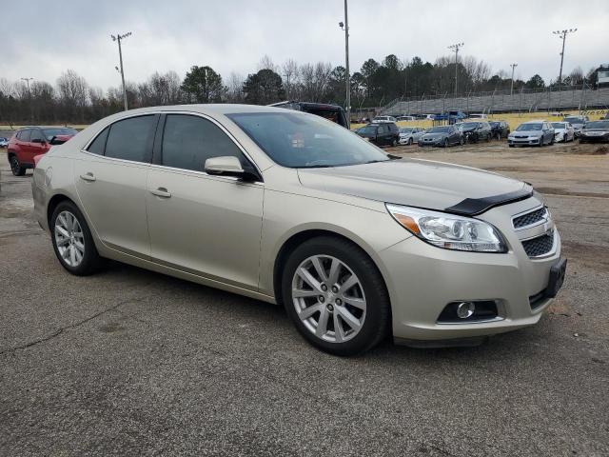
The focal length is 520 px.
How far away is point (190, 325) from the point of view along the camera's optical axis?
3.91 m

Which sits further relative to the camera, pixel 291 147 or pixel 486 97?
pixel 486 97

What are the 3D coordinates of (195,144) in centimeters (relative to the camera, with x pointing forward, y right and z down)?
(410, -86, -66)

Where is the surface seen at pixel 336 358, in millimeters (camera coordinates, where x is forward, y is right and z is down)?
(3312, 203, 826)

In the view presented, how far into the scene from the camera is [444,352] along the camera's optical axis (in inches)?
134

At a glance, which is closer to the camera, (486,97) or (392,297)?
(392,297)

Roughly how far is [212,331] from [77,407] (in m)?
1.14

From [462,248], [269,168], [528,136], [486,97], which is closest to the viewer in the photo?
[462,248]

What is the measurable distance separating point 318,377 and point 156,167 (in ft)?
7.25

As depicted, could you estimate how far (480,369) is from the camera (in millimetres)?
3166

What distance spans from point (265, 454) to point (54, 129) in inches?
707

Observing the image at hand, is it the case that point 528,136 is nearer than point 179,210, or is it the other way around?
point 179,210

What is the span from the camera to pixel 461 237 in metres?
2.92

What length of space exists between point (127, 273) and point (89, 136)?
139cm

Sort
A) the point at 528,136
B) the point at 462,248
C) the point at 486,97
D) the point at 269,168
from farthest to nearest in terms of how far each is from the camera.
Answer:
the point at 486,97 > the point at 528,136 > the point at 269,168 > the point at 462,248

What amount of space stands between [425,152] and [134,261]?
26.6 m

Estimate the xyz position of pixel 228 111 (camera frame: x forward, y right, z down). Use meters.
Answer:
(4.16, -0.60, -0.93)

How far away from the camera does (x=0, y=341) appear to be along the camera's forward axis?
3.66m

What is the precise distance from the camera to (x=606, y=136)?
1132 inches

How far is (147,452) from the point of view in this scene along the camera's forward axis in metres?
2.43

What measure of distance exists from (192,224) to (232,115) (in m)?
0.91

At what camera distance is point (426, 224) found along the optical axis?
2953 mm

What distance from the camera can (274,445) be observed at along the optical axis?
2479 mm
